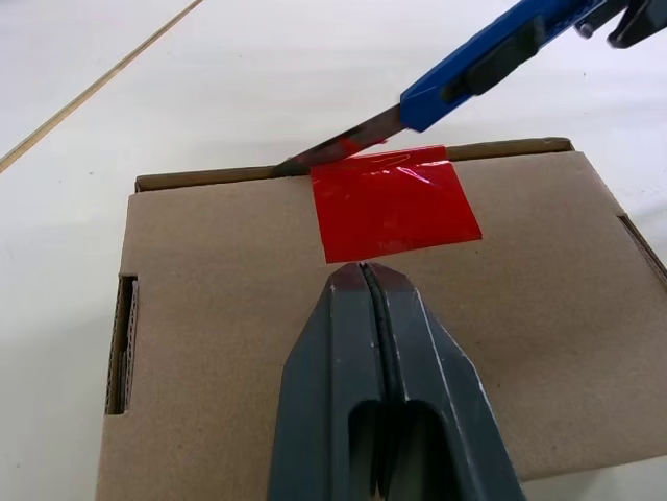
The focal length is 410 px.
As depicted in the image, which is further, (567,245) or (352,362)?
(567,245)

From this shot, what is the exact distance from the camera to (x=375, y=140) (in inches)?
5.03

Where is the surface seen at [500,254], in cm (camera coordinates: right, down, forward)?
(4.7, 0.1, 11.5)

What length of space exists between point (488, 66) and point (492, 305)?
0.216ft

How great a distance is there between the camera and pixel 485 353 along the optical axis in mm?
99

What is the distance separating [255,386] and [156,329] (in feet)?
0.094

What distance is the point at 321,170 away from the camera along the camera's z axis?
0.128 metres

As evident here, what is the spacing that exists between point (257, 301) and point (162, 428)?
3.5cm

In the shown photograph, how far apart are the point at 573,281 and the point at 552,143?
5.5 cm

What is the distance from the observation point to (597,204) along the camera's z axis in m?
0.124

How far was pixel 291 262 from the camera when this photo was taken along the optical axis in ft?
0.357

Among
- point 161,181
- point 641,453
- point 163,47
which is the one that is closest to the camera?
point 641,453

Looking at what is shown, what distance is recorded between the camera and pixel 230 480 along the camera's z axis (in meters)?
0.079

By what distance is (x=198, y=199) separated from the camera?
117 mm

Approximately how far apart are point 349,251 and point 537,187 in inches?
2.53

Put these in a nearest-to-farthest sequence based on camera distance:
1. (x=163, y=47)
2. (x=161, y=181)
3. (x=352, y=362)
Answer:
(x=352, y=362)
(x=161, y=181)
(x=163, y=47)

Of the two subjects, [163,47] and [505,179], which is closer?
[505,179]

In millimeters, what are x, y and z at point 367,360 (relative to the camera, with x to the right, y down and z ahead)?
(5, 16, 61)

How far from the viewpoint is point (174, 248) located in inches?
4.25

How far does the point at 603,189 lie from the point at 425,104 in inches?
2.51

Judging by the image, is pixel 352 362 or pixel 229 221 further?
pixel 229 221

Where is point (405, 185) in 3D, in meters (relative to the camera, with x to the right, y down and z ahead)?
(0.022, -0.020, 0.125)

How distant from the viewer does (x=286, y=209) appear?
0.118m
